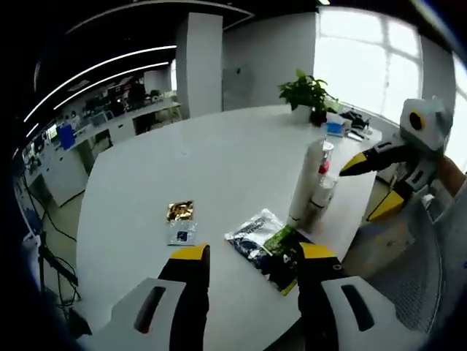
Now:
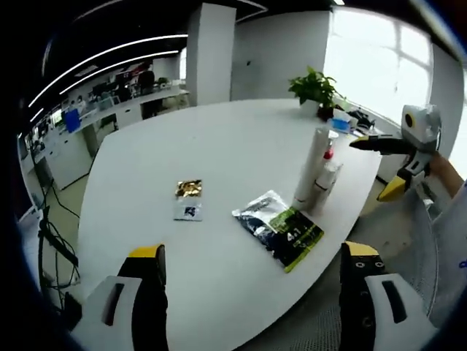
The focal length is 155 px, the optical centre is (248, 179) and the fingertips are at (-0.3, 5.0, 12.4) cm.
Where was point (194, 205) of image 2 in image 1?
[186, 229]
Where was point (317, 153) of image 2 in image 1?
[311, 170]
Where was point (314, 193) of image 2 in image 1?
[310, 211]
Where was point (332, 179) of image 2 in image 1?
[328, 195]
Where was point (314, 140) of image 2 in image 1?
[308, 156]
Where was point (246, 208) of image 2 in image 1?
[240, 230]
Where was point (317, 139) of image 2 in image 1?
[310, 154]
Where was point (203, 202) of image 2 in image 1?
[195, 226]
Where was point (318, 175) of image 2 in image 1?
[313, 192]
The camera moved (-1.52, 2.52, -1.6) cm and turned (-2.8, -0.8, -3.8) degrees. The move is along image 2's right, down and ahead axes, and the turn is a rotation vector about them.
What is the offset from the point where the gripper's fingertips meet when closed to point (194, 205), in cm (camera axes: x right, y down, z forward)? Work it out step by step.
Same point in image 1: (186, 229)
Lens distortion: too large to triangulate
Depth by eye ≈ 31.3 cm
Right of the camera ≈ -11.6 cm
Down from the camera ≈ 5.5 cm
Offset = (right, down, depth) - fingertips = (-11.6, 5.5, 31.3) - (-0.3, 5.0, 12.4) = (-11.3, 0.5, 18.9) cm
Between the fingers? no
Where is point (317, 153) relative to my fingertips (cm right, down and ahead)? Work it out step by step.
Same point in image 1: (311, 170)
Lens distortion: too large to triangulate
Depth by eye ≈ 23.0 cm
Right of the camera ≈ 11.0 cm
Down from the camera ≈ -4.2 cm
Offset = (right, down, depth) - fingertips = (11.0, -4.2, 23.0) - (-0.3, 5.0, 12.4) = (11.3, -9.2, 10.6) cm
Between the fingers? no
